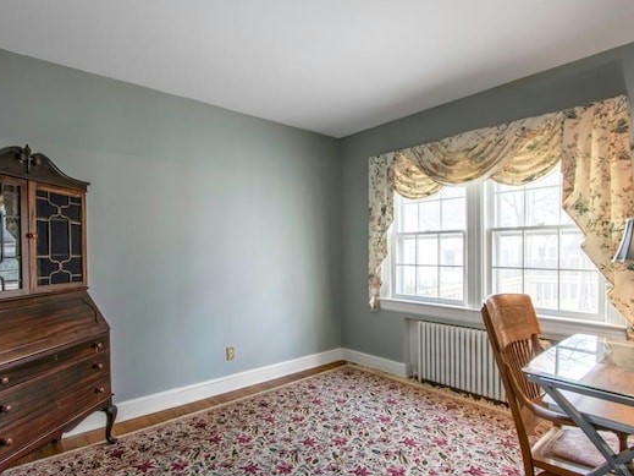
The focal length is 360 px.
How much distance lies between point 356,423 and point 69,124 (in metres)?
3.03

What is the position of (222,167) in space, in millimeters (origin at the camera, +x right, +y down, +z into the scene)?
(-886, -664, 3362)

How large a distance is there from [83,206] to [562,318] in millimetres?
3515

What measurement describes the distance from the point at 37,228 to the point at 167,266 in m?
1.02

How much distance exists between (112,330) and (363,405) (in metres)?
2.07

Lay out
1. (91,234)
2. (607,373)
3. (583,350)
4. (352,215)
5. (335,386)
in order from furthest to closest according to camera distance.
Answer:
(352,215)
(335,386)
(91,234)
(583,350)
(607,373)

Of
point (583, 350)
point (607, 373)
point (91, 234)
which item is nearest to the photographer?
point (607, 373)

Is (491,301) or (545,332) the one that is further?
(545,332)

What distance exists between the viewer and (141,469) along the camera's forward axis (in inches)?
83.2

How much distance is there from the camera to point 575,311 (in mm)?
2736

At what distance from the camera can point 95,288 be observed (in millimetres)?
2598

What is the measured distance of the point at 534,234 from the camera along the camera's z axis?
2960 millimetres

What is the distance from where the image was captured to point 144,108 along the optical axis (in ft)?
9.50

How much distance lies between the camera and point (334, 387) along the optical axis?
11.1 ft

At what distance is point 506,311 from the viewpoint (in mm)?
1910

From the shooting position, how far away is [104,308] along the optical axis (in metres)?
2.64

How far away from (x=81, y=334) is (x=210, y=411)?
1224 mm

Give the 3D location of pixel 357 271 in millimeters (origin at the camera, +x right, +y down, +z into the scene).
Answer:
(454, 378, 4177)

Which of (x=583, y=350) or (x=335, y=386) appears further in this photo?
(x=335, y=386)

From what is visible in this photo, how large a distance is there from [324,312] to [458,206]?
1.86 meters

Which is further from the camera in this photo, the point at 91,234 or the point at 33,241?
the point at 91,234

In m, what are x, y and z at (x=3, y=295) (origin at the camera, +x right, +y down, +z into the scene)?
(-1.68, 0.31, 1.87)

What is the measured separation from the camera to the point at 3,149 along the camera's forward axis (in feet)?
6.25
